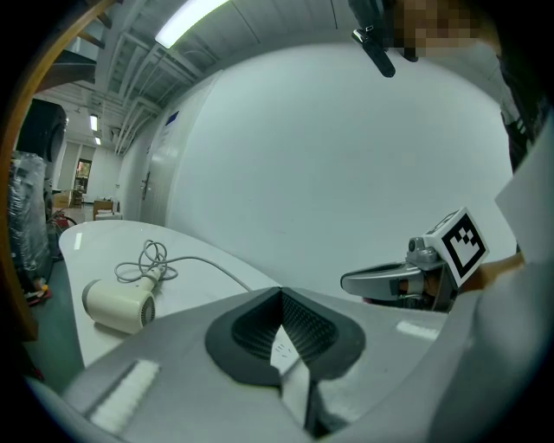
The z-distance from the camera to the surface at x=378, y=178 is 34.7 cm.
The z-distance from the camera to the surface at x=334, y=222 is 39.8 cm.
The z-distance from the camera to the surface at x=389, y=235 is 33.1 cm.
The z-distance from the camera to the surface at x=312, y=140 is 42.7 cm.
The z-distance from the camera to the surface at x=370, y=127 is 34.9 cm.
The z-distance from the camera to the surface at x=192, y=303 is 22.4 cm.
